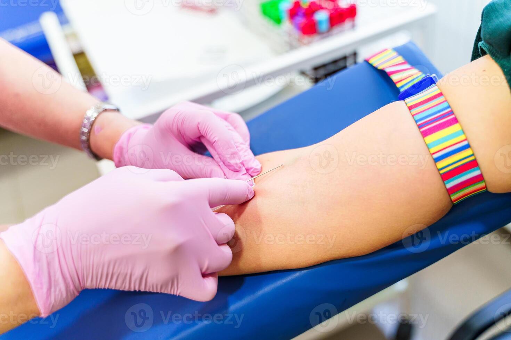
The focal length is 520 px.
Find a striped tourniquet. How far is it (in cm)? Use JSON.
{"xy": [436, 128], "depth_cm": 38.0}
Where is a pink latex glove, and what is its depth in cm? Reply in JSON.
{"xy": [191, 144], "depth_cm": 50.2}
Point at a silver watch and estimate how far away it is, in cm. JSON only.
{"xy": [89, 126], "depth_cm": 54.1}
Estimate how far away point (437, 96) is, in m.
0.390
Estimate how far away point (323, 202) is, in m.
0.408
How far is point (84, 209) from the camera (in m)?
0.395
